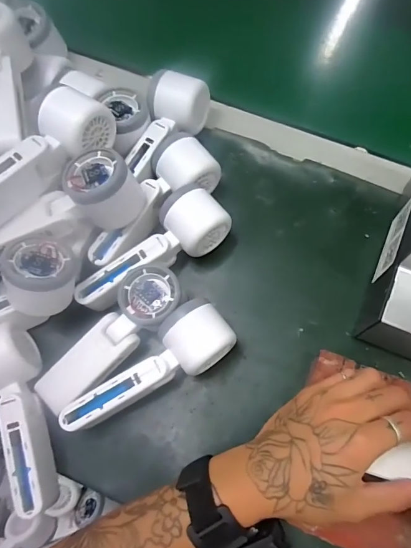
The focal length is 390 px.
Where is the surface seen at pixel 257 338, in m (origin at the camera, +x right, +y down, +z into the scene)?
(0.055, 0.068, 0.391)

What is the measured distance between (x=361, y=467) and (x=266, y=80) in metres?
0.785

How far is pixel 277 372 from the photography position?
0.375 m

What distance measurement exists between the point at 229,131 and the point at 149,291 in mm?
226

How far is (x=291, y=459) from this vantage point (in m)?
0.268

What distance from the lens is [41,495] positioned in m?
0.329

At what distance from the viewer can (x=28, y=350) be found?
1.274 feet

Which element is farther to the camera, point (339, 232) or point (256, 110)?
point (256, 110)

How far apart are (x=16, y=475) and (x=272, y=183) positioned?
377mm

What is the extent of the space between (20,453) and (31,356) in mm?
89

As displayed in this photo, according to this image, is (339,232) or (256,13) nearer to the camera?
(339,232)

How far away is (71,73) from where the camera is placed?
455 mm

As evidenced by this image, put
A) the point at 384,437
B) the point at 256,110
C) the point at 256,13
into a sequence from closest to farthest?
the point at 384,437 → the point at 256,13 → the point at 256,110

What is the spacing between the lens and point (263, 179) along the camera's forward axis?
1.472 feet

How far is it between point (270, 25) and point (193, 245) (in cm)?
60.2

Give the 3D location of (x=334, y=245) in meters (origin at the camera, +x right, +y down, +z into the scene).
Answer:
(0.142, -0.030, 0.410)

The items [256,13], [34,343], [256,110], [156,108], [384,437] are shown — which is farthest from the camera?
[256,110]

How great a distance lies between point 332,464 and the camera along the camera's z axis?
0.829 ft

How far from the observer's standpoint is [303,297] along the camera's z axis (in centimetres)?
40.0

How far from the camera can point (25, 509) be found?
1.059 ft

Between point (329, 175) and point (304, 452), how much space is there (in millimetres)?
302

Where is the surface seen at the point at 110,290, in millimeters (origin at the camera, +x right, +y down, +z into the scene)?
(-89, 18, 384)

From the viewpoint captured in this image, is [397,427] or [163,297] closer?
[397,427]
